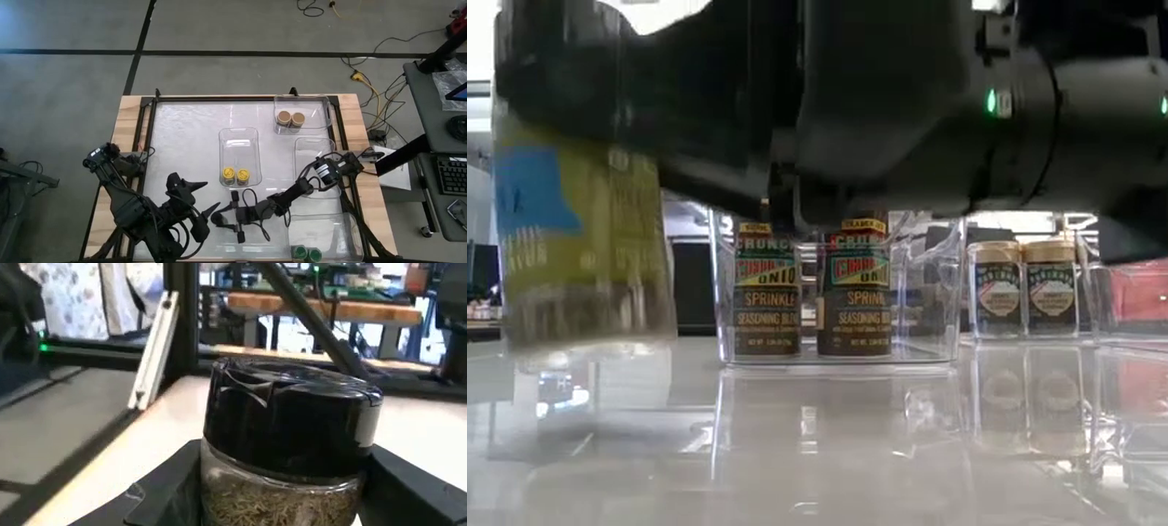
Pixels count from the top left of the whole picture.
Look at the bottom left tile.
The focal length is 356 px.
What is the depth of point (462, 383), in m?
0.44
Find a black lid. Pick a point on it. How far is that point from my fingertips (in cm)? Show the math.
Where the fingertips would meet: pixel (286, 461), depth ≈ 10.9 cm
Black lid: pixel (291, 425), depth ≈ 7.8 cm
Ahead = object depth - fingertip depth = 7.8 - 10.9 = -3.1 cm
Right of the fingertips ≈ -0.2 cm
Down from the fingertips ≈ -1.3 cm
Total distance = √(ahead² + right² + down²) = √((-3.1)² + (-0.2)² + (-1.3)²) = 3.4 cm
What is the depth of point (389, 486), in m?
0.08
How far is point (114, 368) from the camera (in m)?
0.48
